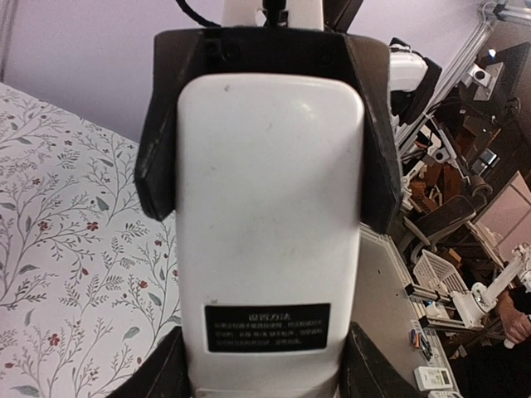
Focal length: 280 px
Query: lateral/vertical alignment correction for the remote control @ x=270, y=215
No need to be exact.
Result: I'd say 2mm right and 49mm up.
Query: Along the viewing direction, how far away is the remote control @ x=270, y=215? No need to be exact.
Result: Estimated at 77mm.
